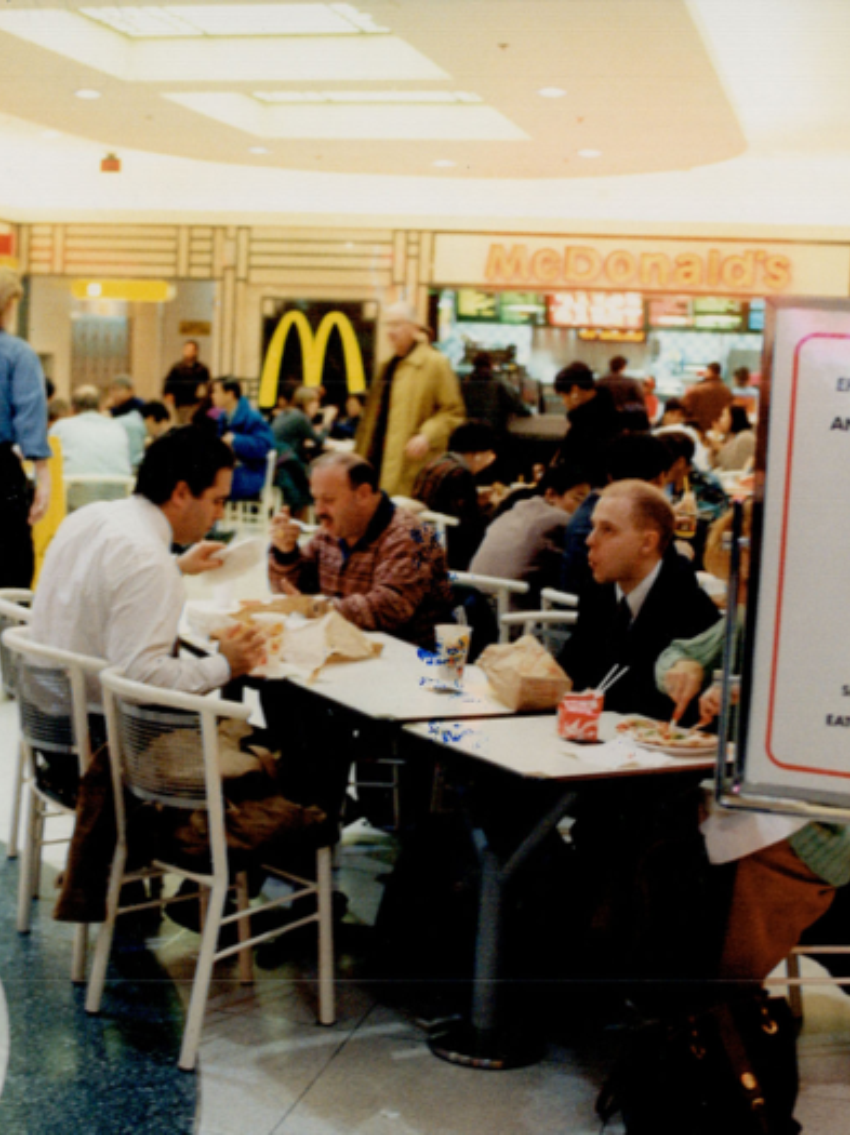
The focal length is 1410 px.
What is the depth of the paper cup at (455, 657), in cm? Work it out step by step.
Endpoints: (454, 623), (454, 690)
Real span ≈ 16.0 cm
Span in pixels = 690 - 623 = 67 px
Distance = focal length · real span / span in pixels = 1410 · 16.0 / 67 = 336.7 cm
